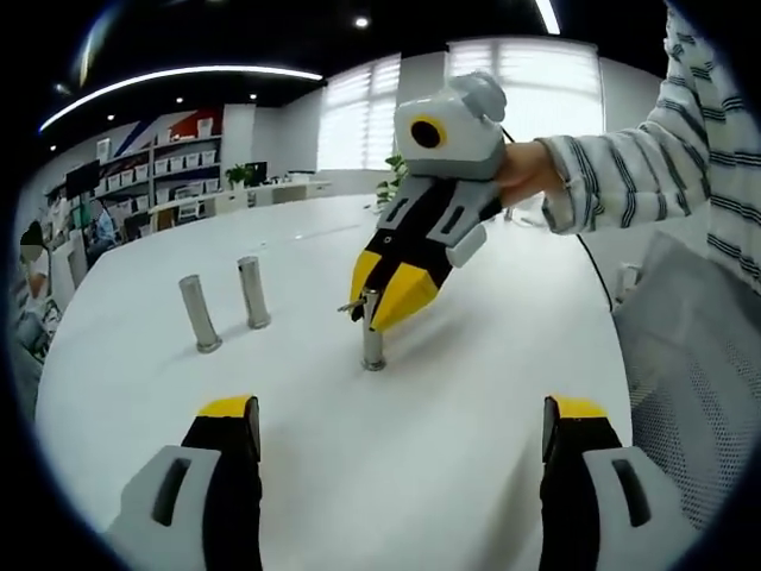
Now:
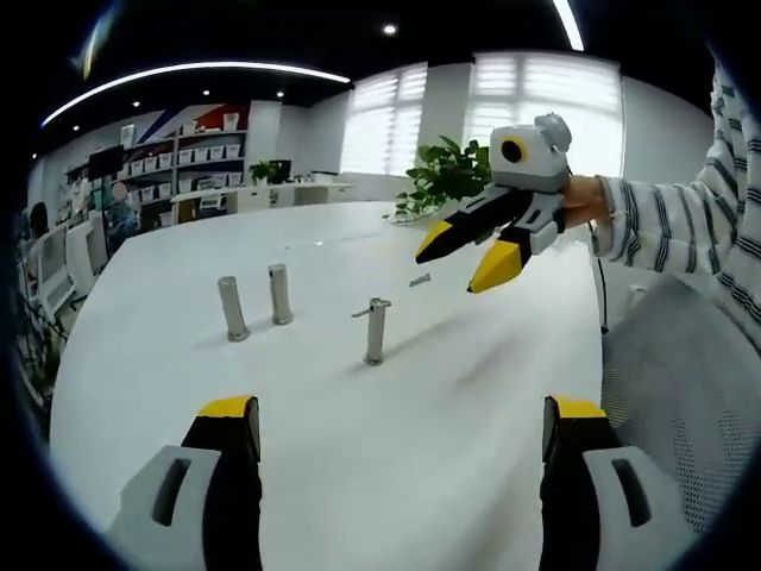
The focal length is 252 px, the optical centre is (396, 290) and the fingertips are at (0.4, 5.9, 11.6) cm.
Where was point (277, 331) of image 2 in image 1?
[253, 335]
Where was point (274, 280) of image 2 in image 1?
[244, 278]
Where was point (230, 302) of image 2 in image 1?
[195, 306]
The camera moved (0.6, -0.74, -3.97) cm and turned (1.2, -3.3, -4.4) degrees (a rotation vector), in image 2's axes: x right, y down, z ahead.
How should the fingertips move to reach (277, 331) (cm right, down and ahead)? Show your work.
In image 1: (253, 335)
Lens distortion: too large to triangulate
Estimated depth ≈ 24.7 cm
Right of the camera ≈ -12.8 cm
Down from the camera ≈ 4.4 cm
Offset = (right, down, depth) − fingertips = (-12.8, 4.4, 24.7) − (0.4, 5.9, 11.6) = (-13.2, -1.5, 13.1) cm
Between the fingers? no
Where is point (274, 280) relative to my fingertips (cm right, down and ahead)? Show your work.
In image 1: (244, 278)
Lens distortion: too large to triangulate
Estimated depth ≈ 23.6 cm
Right of the camera ≈ -12.5 cm
Down from the camera ≈ -1.0 cm
Offset = (right, down, depth) − fingertips = (-12.5, -1.0, 23.6) − (0.4, 5.9, 11.6) = (-12.9, -6.9, 12.0) cm
Between the fingers? no
